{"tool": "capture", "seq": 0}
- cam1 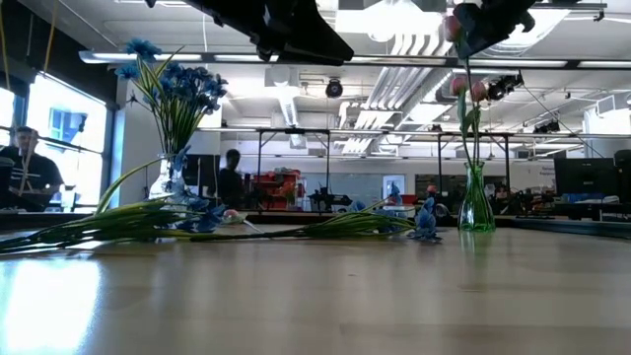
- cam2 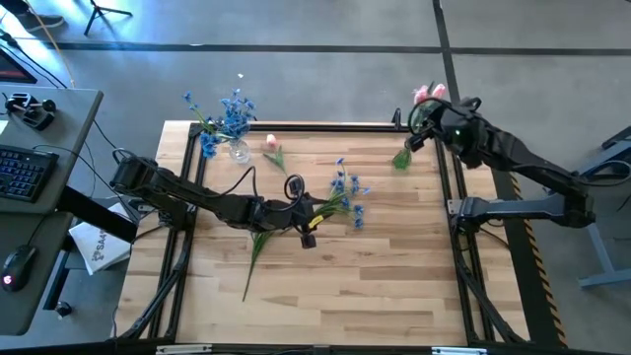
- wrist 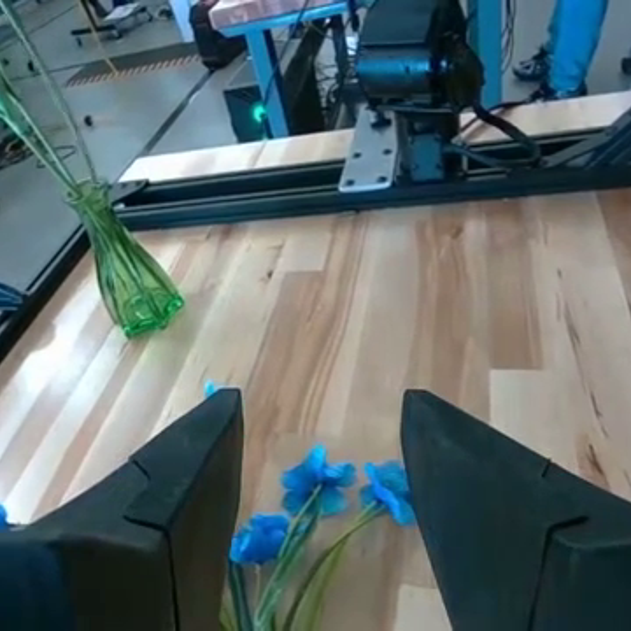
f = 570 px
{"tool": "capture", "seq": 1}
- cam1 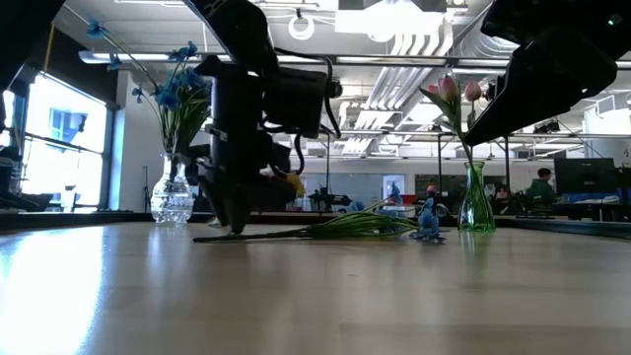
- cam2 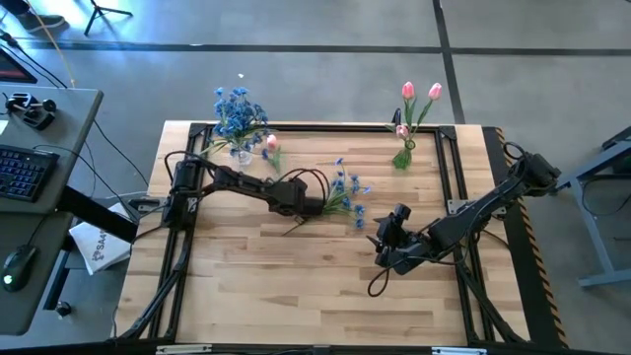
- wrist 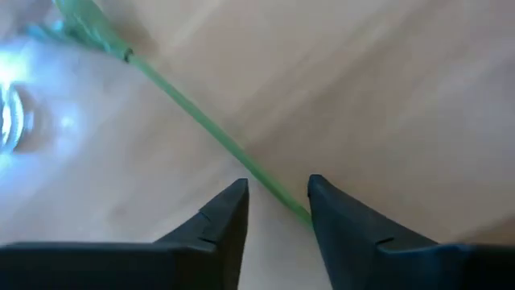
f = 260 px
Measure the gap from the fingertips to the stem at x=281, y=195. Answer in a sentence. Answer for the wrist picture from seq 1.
I'd put it at 15 mm.
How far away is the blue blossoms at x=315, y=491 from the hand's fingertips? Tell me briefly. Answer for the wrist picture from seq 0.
About 217 mm straight-line.
